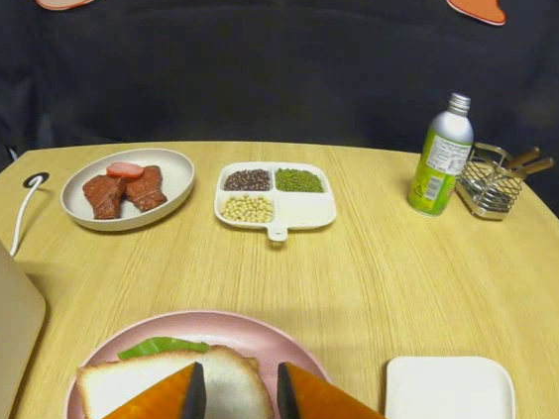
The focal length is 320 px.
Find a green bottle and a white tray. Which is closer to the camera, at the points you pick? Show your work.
Green bottle: at (451, 136), depth ≈ 33.3 cm
White tray: at (305, 210), depth ≈ 41.3 cm
Compare the depths: 33.3 < 41.3
Closer to the camera: green bottle
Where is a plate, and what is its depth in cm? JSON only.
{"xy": [173, 162], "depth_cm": 50.4}
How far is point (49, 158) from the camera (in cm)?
58.2
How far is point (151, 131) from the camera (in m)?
0.719
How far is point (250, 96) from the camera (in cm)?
62.2
